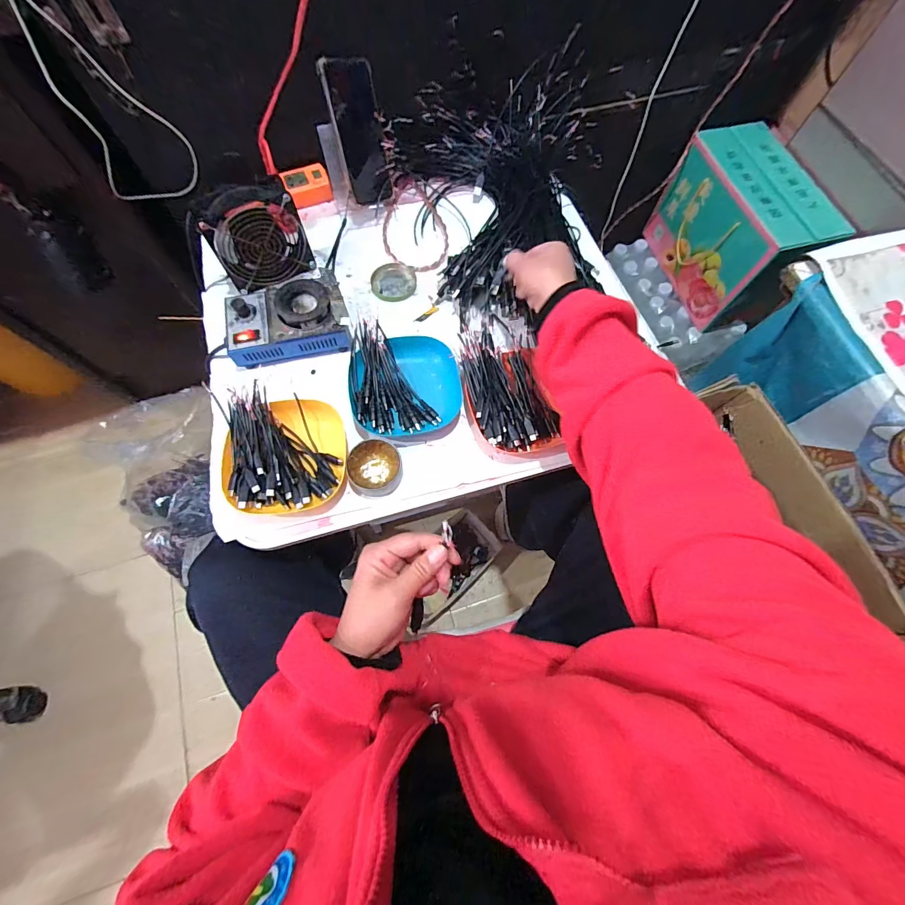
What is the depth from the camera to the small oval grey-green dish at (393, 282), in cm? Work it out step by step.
Edges: (370, 282), (417, 282)
Physical size across the line of sight ≈ 7.0 cm
Apparent size = 417 - 370 = 47 px
Focal length ≈ 400 px
Depth = focal length · physical size / apparent size = 400 · 7.0 / 47 = 59.6 cm
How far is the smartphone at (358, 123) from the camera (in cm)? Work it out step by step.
Edges: (337, 57), (378, 203)
Physical size across the line of sight ≈ 22.0 cm
Apparent size = √((378 - 337)² + (203 - 57)²) = 152 px
Depth = focal length · physical size / apparent size = 400 · 22.0 / 152 = 57.9 cm
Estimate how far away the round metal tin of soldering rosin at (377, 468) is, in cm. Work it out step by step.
Edges: (374, 439), (374, 497)
Physical size across the line of sight ≈ 6.9 cm
Apparent size = 497 - 439 = 58 px
Depth = focal length · physical size / apparent size = 400 · 6.9 / 58 = 47.6 cm
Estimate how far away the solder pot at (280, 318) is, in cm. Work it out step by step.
Edges: (226, 330), (347, 308)
Physical size across the line of sight ≈ 16.4 cm
Apparent size = √((347 - 226)² + (330 - 308)²) = 123 px
Depth = focal length · physical size / apparent size = 400 · 16.4 / 123 = 53.3 cm
